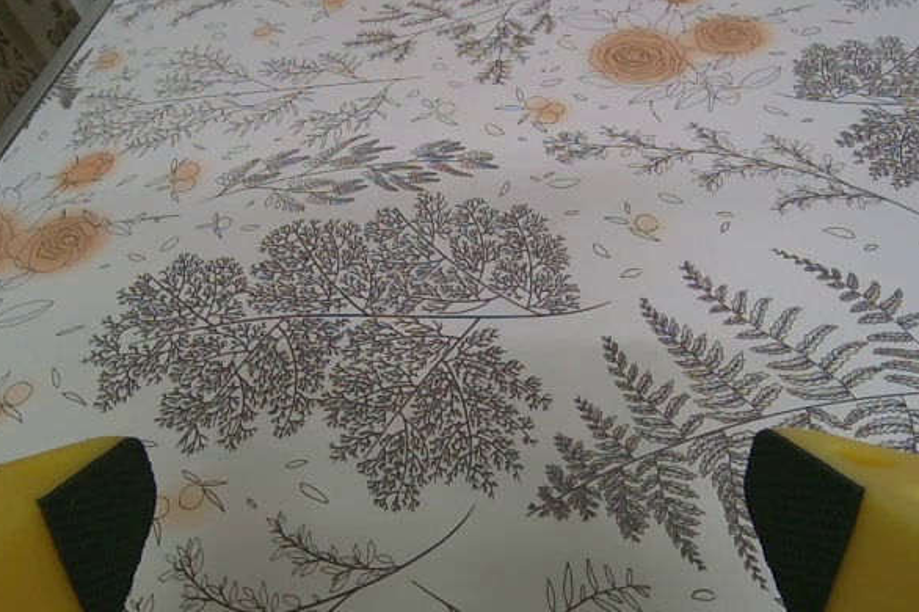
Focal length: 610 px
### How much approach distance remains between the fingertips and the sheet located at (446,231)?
120 millimetres

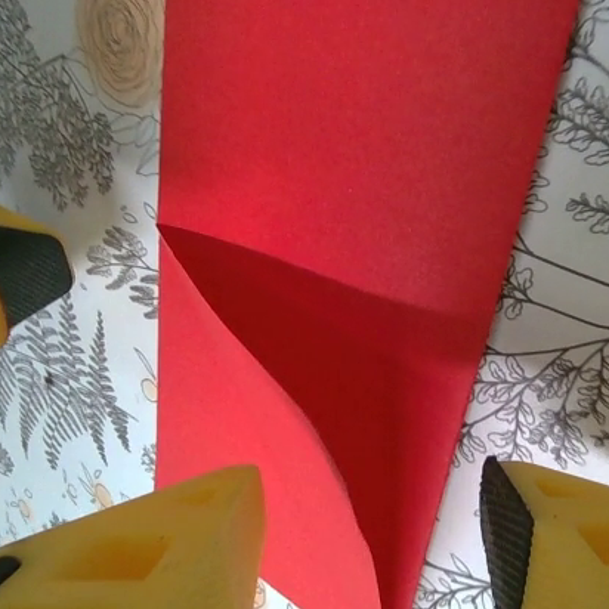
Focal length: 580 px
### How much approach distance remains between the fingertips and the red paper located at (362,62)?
45 millimetres

